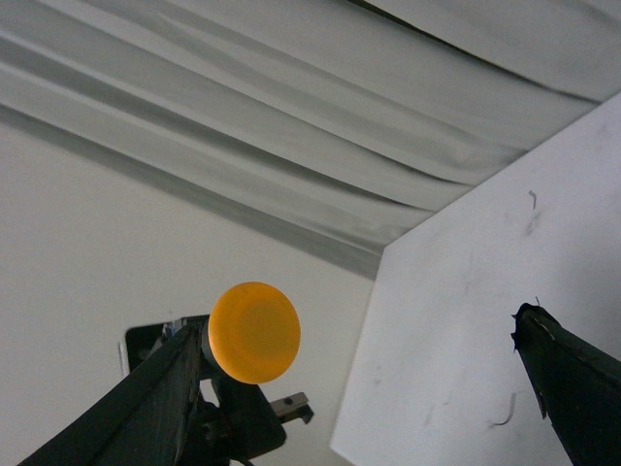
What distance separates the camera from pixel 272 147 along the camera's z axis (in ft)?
2.203

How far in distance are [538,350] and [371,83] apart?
1.431ft

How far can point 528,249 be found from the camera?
47.0 centimetres

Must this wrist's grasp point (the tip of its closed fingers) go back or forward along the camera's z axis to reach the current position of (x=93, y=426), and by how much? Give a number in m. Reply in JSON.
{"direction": "back", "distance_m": 0.035}

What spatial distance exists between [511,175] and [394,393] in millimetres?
403

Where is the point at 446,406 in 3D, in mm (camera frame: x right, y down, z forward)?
(181, 225, 512)

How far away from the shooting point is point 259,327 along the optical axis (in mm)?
146

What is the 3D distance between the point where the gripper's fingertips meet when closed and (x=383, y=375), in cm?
68.2

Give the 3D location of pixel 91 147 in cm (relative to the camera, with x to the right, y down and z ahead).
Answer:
(-51.6, -21.3, 89.9)

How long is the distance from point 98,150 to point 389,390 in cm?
82.6

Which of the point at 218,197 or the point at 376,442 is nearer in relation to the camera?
the point at 376,442

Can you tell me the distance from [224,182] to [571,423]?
0.834 m

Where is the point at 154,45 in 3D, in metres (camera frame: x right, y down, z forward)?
(-0.212, -0.261, 0.518)

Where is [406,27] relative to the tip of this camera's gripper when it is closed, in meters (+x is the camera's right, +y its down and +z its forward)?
(0.093, -0.246, 0.307)

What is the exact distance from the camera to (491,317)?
0.492m

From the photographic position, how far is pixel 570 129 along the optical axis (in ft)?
1.558

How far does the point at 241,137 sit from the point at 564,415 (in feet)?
2.118

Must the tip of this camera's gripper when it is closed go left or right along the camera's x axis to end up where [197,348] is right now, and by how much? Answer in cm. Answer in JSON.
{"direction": "left", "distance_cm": 3.7}

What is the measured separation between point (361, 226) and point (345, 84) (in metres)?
0.437

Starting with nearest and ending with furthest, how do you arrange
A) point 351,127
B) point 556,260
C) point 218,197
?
point 556,260, point 351,127, point 218,197

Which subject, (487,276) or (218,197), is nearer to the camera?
(487,276)

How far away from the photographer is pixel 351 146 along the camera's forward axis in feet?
2.016

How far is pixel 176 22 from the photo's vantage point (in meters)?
0.476

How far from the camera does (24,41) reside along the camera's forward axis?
23.50 inches

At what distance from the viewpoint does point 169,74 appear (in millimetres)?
569

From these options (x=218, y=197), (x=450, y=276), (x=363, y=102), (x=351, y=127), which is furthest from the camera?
(x=218, y=197)

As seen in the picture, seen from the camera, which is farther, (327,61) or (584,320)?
(327,61)
